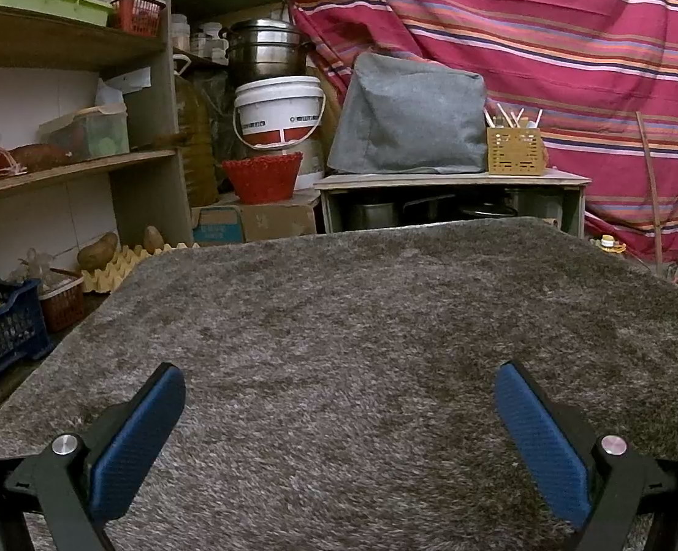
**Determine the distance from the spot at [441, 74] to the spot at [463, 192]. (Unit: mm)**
approx. 354mm

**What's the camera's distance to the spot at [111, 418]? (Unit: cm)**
approx. 7.8cm

